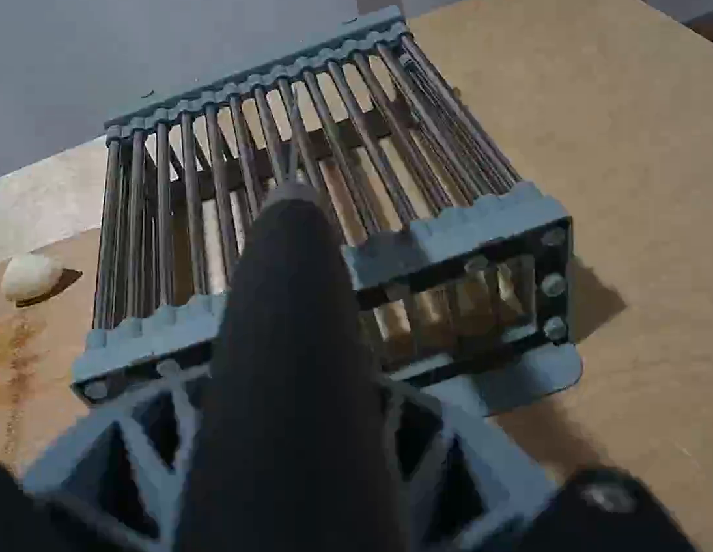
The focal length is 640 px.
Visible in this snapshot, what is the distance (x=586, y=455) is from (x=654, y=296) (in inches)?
3.71

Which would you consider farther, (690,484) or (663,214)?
(663,214)

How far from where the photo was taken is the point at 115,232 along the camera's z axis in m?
0.32

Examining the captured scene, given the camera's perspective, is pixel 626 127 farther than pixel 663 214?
Yes

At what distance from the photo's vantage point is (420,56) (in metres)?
0.37

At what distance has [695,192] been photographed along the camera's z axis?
365 millimetres

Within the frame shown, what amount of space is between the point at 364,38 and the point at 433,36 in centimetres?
16.9

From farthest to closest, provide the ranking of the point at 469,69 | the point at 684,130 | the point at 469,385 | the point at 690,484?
the point at 469,69, the point at 684,130, the point at 469,385, the point at 690,484

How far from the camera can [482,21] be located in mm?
545

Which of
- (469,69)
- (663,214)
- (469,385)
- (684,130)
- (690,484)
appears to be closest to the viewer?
(690,484)

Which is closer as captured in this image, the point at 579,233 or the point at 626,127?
the point at 579,233

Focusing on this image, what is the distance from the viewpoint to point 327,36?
0.40m

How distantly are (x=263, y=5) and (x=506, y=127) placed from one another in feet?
3.87

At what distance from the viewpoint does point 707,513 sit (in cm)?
25.4

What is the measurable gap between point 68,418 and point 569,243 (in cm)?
26.6

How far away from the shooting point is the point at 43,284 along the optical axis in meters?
0.39

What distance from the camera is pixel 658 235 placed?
35.1 centimetres

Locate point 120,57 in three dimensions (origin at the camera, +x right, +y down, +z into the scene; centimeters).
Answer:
(-62.7, -57.4, 158.8)

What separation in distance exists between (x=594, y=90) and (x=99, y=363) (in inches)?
14.77

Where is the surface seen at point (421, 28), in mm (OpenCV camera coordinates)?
(63, -221, 560)

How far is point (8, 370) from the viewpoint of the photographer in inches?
14.32

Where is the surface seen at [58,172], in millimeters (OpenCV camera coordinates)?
(-269, -88, 542)

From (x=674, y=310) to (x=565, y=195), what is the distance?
0.10 meters
